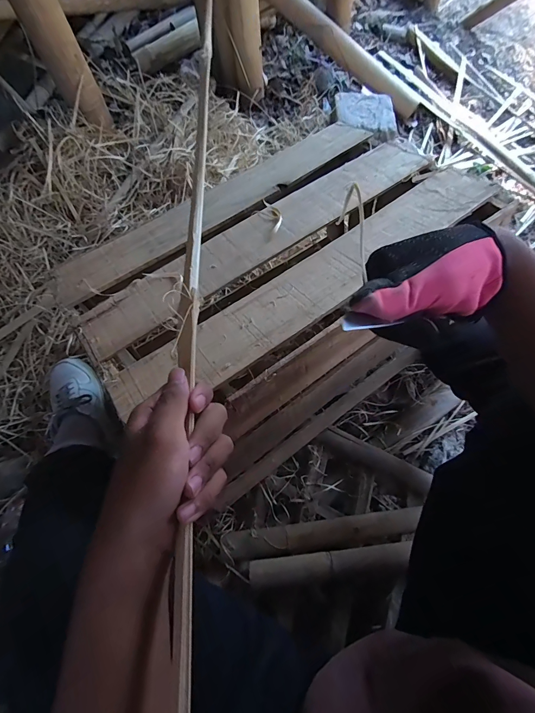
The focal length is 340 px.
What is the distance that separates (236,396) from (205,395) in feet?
0.350

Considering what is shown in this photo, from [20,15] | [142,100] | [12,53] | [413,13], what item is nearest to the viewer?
[20,15]

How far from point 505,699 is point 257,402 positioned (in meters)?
0.302

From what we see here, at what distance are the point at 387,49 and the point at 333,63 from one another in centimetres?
29.3

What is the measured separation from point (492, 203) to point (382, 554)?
57.7cm

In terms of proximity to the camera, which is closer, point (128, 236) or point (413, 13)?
point (128, 236)

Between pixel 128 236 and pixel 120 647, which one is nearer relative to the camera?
pixel 120 647

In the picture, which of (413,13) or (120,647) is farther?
(413,13)

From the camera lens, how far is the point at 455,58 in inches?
49.24

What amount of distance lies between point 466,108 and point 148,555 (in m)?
1.566

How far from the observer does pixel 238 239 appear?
489 mm

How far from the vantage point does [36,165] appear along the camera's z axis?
839 mm

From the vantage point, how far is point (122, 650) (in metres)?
0.206

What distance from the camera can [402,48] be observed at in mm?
1300

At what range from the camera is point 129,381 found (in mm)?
383

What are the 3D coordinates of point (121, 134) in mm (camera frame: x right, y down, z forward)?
(-408, -623, 944)

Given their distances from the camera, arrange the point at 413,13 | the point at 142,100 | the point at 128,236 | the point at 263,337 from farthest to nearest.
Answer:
the point at 413,13 > the point at 142,100 > the point at 128,236 > the point at 263,337

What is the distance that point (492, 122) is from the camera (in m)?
1.153

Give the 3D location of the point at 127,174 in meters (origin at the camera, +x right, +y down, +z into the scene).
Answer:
(-0.383, -0.498, 0.924)

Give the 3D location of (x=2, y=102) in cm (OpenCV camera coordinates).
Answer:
(-86.7, -83.2, 110.2)

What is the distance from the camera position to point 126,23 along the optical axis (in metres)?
1.286

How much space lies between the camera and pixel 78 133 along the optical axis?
86.8cm

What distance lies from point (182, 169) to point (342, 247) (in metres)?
0.658
